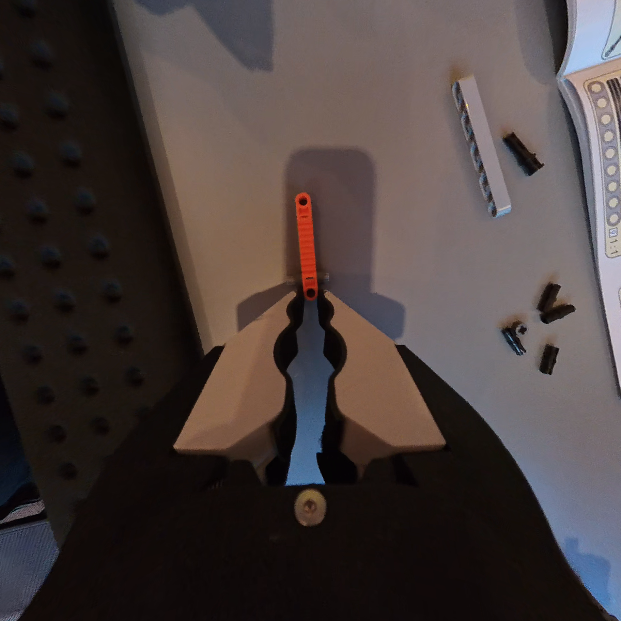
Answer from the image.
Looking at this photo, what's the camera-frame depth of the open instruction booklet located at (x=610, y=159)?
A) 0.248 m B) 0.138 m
B) 0.138 m
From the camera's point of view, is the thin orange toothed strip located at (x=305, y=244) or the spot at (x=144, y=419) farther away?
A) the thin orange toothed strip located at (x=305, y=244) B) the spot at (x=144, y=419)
A) the thin orange toothed strip located at (x=305, y=244)
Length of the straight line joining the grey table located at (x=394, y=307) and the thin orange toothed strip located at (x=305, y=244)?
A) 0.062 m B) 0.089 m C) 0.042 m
A) 0.062 m
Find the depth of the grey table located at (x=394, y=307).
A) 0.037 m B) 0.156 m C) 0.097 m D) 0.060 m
B) 0.156 m
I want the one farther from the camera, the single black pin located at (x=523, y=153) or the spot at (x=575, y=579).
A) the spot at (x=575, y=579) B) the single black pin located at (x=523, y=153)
B) the single black pin located at (x=523, y=153)
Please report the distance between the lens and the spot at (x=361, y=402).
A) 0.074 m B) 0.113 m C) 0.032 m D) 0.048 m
A) 0.074 m
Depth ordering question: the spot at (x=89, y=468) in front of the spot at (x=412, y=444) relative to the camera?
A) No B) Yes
A) No
